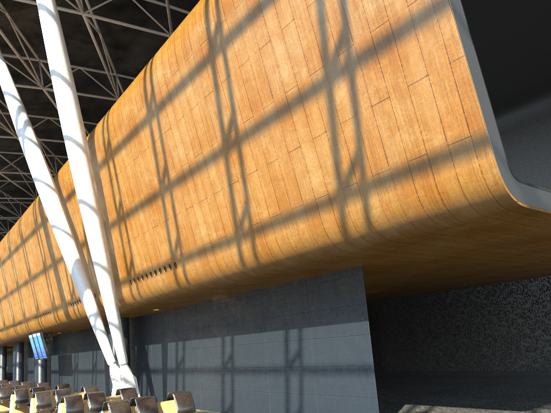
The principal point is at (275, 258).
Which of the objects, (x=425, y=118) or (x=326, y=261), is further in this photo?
(x=326, y=261)

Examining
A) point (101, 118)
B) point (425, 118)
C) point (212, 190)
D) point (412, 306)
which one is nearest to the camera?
point (425, 118)

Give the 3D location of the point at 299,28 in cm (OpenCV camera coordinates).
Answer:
(35, -334, 688)

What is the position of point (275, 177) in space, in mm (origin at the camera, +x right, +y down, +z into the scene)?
(4, -1345, 7894)

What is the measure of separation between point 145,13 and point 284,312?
736 inches

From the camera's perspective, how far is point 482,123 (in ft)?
17.2

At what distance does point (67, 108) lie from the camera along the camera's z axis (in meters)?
12.4

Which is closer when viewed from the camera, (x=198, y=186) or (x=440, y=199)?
(x=440, y=199)

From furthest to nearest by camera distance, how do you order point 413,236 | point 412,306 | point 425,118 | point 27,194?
point 27,194 > point 412,306 > point 413,236 > point 425,118

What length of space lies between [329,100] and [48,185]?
38.4 feet

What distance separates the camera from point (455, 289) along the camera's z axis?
1675 cm

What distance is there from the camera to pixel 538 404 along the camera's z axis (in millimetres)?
9976

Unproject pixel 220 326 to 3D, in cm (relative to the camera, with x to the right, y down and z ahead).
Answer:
(-149, 187, 1291)

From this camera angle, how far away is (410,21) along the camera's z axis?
221 inches

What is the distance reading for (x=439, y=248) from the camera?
25.6ft

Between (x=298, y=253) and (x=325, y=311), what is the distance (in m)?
2.22

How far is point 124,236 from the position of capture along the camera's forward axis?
42.0ft

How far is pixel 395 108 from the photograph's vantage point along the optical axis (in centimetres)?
600

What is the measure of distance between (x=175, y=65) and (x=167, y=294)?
5.42m

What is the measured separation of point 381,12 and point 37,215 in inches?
641

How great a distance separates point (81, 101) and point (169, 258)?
77.0ft

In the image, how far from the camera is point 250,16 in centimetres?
758

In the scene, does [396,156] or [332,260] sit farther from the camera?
[332,260]
